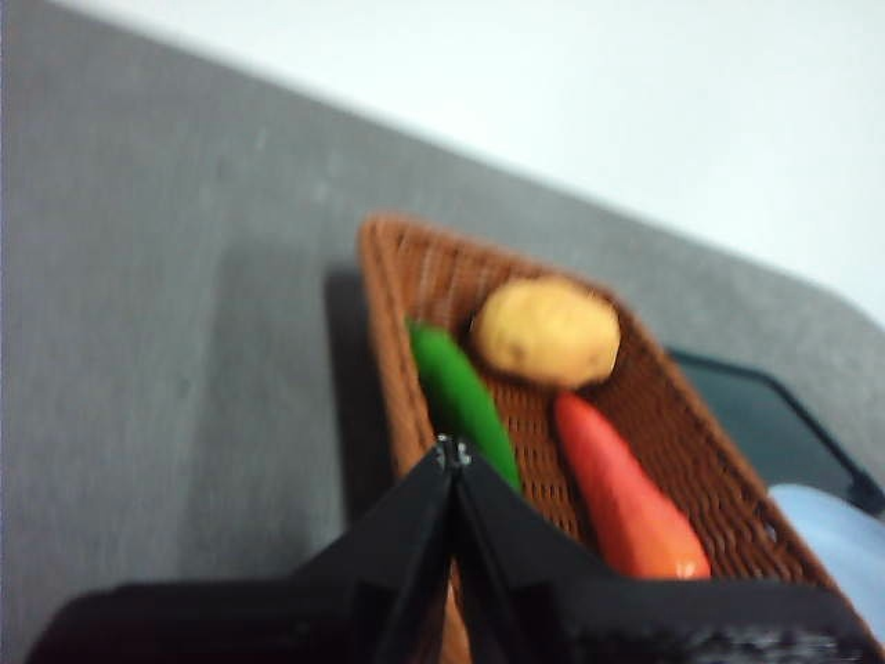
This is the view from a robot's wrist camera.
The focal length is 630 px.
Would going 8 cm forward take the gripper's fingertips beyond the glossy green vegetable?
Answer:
no
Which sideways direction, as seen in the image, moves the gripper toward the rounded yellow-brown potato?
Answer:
right
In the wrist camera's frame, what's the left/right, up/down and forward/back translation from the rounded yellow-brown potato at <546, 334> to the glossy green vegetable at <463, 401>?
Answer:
4.7 cm to the left, 3.2 cm down, 5.3 cm back
